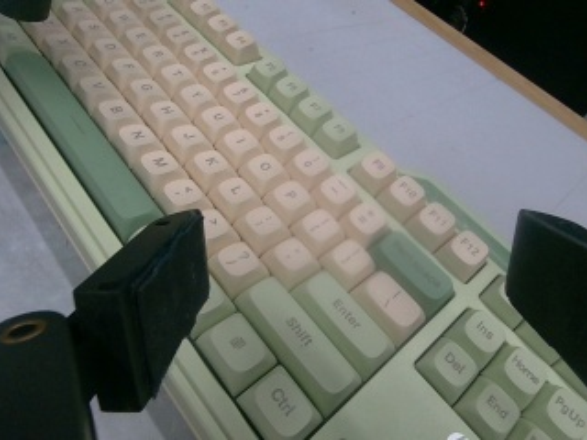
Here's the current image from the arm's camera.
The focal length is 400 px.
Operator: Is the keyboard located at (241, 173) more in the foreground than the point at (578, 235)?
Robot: no
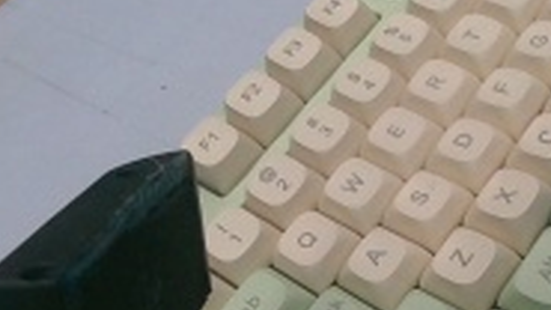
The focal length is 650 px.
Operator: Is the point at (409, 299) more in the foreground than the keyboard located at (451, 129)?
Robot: yes
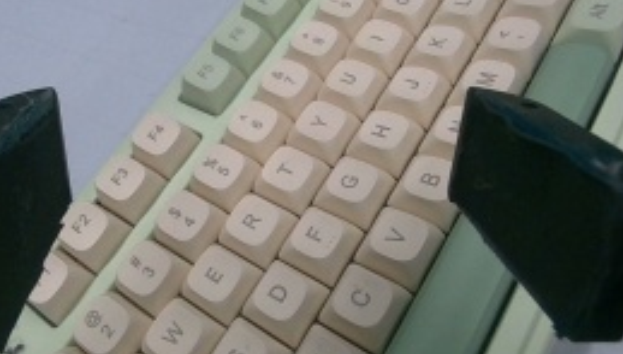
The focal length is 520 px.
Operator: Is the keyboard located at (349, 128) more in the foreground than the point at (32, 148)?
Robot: no
